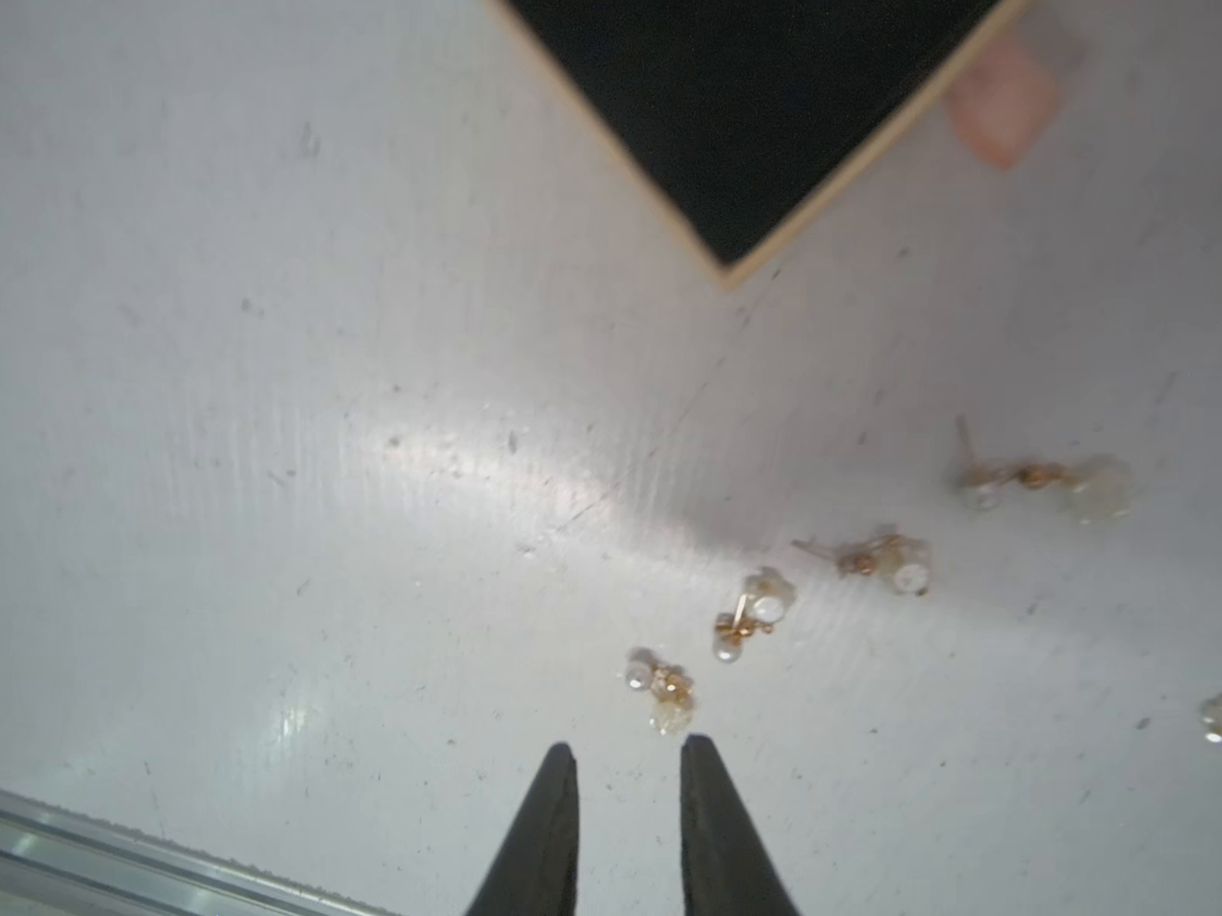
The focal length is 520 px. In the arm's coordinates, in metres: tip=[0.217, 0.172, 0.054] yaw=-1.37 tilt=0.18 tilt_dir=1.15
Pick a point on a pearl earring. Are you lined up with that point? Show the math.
Pearl earring: at (763, 603)
Where the gripper would land: (620, 611)
Gap right in the image ≈ 0.035 m
Gap up in the image ≈ 0.006 m
Image right, in the arm's axes = (cos(yaw), sin(yaw)) = (cos(-1.37), sin(-1.37)) = (0.199, -0.980)
Image up, in the arm's axes = (-sin(yaw), cos(yaw)) = (0.980, 0.199)
Move = gap right · image right + gap up · image up = 0.035 · (0.199, -0.980) + 0.006 · (0.980, 0.199) = (0.013, -0.033) m
New position = tip + move = (0.217, 0.172) + (0.013, -0.033) = (0.230, 0.139) m
Length of the move = √(0.013² + (-0.033)²) = 0.035 m
Lined up (within 0.02 m)? 0.035 ≥ 0.02, so no
